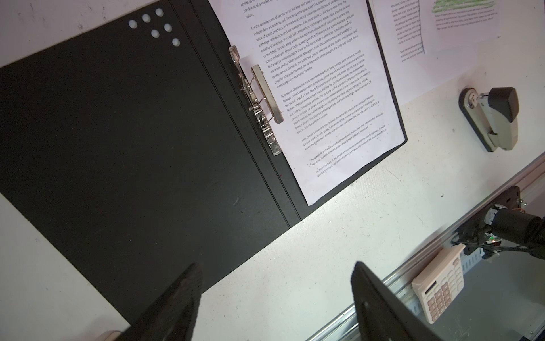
### I need to line up with the folder seen at (x=118, y=133). How far sideways, in cm?
left: 17

### What lateral correction lines the TCP up with the file seen at (x=324, y=97), in cm?
right: 8

### how much further does the gripper need to advance to be level with the folder seen at (x=118, y=133)
Measure in cm. Number only.
15

### how far forward along the approach axis is the file seen at (x=324, y=97) relative to the finger tips
Measure in cm. Number only.
23

### Camera frame question: should the TCP go up or down to point at the folder seen at (x=118, y=133)?
up

